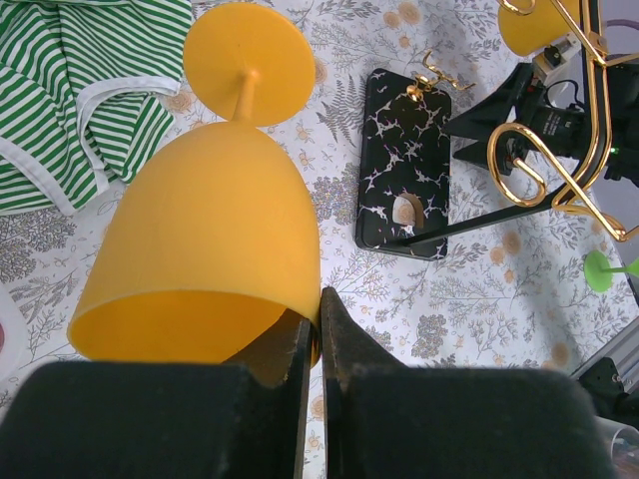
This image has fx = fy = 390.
Calculate the distance from the surface at (x=519, y=336) to the surface at (x=146, y=61). (in metres)
0.645 meters
How far does the surface at (x=400, y=188) lie from the point of view of this shot in metres?
0.537 meters
Does the surface at (x=72, y=91) or the surface at (x=519, y=336) sit farther from the camera?
The surface at (x=519, y=336)
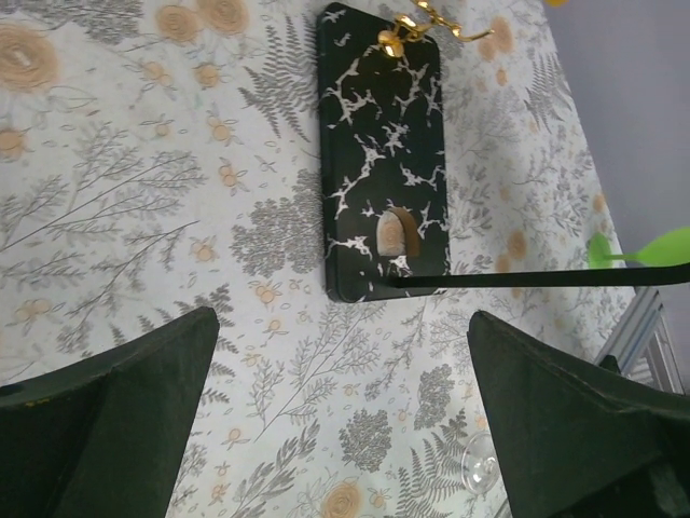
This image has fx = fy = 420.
Calculate the distance from the surface at (x=608, y=153) to the surface at (x=298, y=326). (in metres)
0.626 meters
How far does the surface at (x=298, y=326) lie from the point of view of this shot in metres?
0.353 meters
Does the surface at (x=673, y=157) or the surface at (x=55, y=408) sit farther from the camera?
The surface at (x=673, y=157)
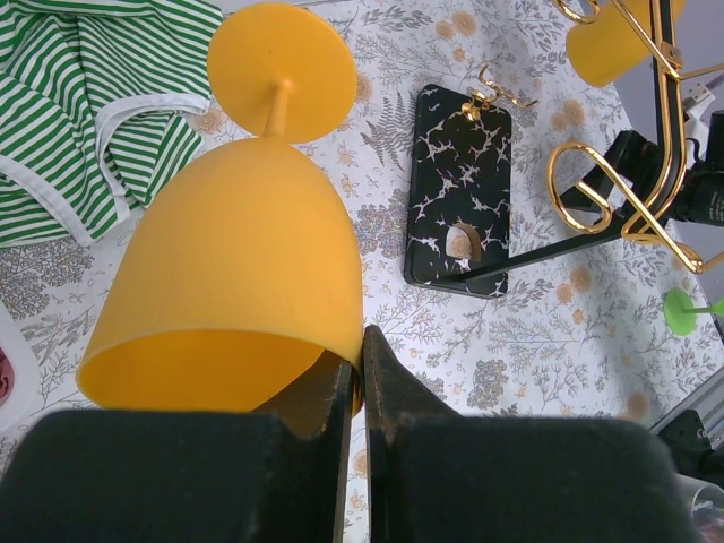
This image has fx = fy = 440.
Calculate the distance from the surface at (x=79, y=40) to the surface at (x=77, y=43). (in metres)
0.005 meters
How far does the surface at (x=474, y=347) lie from the point of view of this shot in metres?
0.548 meters
Does the surface at (x=79, y=40) or the surface at (x=654, y=298) sit farther from the camera?
The surface at (x=654, y=298)
